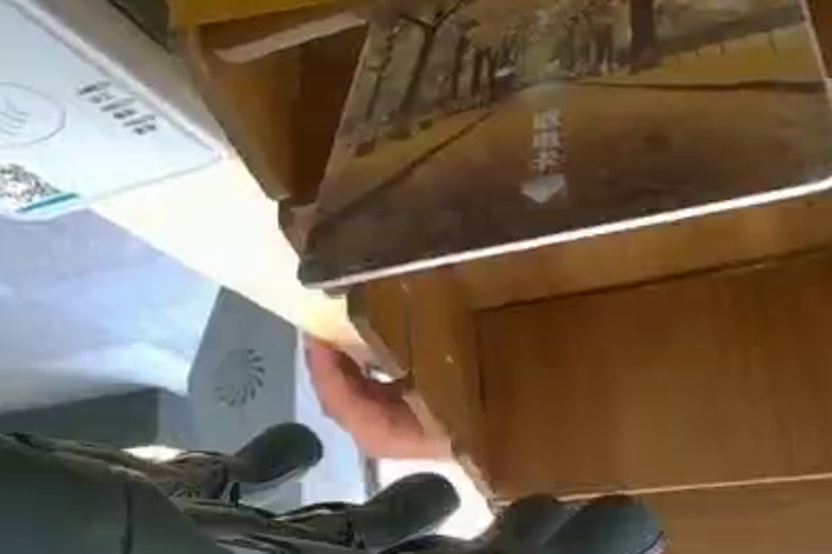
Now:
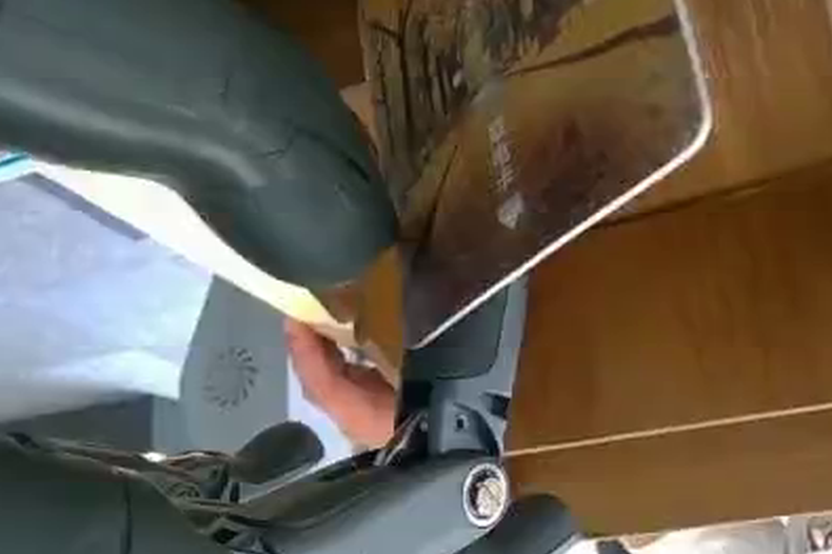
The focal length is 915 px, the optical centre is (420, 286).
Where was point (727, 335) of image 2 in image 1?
[745, 402]
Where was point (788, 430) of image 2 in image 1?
[800, 490]
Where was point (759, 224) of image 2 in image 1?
[777, 295]
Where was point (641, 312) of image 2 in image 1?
[663, 376]
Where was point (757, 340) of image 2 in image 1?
[773, 408]
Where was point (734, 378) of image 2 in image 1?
[750, 444]
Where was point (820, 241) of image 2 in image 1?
out of view
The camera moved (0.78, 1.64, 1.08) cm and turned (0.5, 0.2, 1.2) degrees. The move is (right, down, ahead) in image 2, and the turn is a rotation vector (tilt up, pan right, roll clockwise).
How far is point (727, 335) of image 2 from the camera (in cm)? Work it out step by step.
Match in image 1: (745, 402)
Lens distortion: small
With the camera's turn undone = (745, 402) rotated by (-0.5, -0.2, -1.2) degrees = (744, 403)
Disparity in y = 403 − 335 = 68 px
Pixels from centre = 403 − 286 = 117 px
Depth = (focal length × move down − pixels from centre × move ahead) ÷ disparity = (915 × 1.64 − 117 × 1.08) ÷ 68 = (1500.6 − 126.36) ÷ 68 = 1374.24 ÷ 68 = 20.2 cm
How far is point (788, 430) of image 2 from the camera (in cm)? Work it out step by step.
Match in image 1: (800, 490)
Lens distortion: small
With the camera's turn undone = (800, 490) rotated by (-0.5, -0.2, -1.2) degrees = (801, 490)
Disparity in y = 490 − 430 = 60 px
Pixels from centre = 490 − 286 = 204 px
Depth = (focal length × move down − pixels from centre × move ahead) ÷ disparity = (915 × 1.64 − 204 × 1.08) ÷ 60 = (1500.6 − 220.32) ÷ 60 = 1280.28 ÷ 60 = 21.3 cm
